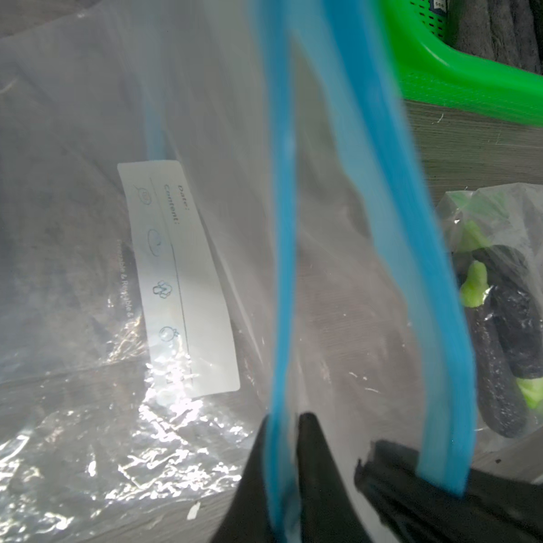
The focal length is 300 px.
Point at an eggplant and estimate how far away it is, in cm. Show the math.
Location: (504, 410)
Endpoints: (465, 282), (511, 437)
Size in pixels = √((511 - 465)² + (437 - 282)²) = 162 px
Physical size ≈ 14.0 cm
Depth = focal length · physical size / size in pixels = 300 · 14.0 / 162 = 25.9 cm
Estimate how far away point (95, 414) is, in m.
0.183
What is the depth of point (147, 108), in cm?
19.0
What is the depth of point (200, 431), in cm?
20.9
